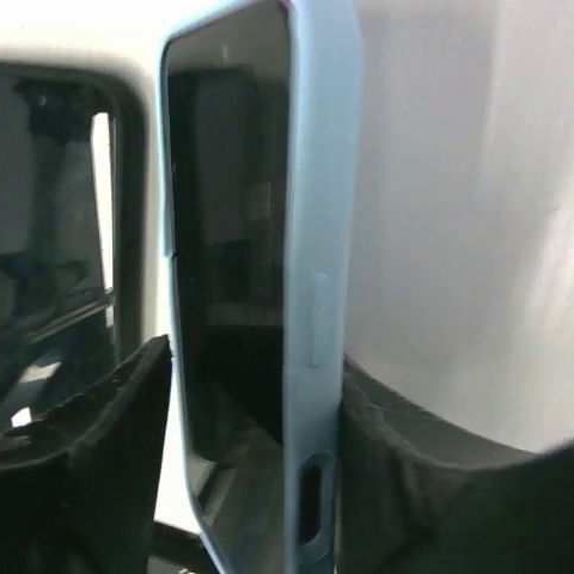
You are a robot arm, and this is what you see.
measured fingertip distance to the phone at x=37, y=122: 9.0 cm
